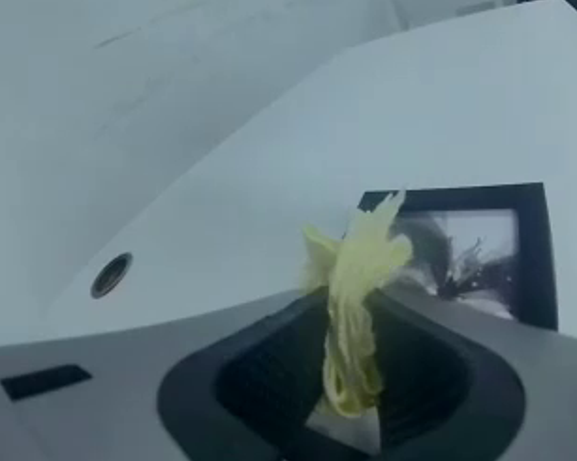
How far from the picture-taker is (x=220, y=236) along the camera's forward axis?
273mm

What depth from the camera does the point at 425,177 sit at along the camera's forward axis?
0.601ft

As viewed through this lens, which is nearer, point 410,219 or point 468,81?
point 410,219

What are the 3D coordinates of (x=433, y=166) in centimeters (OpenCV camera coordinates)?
(10.6, -4.4, 18.7)

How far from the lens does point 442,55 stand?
32.7cm

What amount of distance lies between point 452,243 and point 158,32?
804 millimetres

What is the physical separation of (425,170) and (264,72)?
2.660 feet

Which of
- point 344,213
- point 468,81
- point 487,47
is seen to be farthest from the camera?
point 487,47

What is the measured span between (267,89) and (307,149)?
654 millimetres

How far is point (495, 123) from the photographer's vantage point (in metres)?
0.18

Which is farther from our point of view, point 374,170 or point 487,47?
point 487,47

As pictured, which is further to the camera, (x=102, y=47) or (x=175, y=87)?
(x=175, y=87)

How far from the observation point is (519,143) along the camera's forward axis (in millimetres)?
151

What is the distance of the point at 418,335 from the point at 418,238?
0.07 meters

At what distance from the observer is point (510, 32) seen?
0.27 metres

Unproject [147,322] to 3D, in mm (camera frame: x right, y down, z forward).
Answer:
(-115, 78, 236)

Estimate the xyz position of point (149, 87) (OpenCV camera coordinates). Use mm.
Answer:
(-358, -325, 628)

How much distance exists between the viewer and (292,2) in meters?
0.83

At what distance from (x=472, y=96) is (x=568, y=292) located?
21.7cm

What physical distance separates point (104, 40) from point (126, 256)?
539 mm

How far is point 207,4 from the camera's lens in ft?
2.15

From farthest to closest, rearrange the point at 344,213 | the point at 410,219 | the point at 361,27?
the point at 361,27 → the point at 344,213 → the point at 410,219

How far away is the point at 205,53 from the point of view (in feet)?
2.28
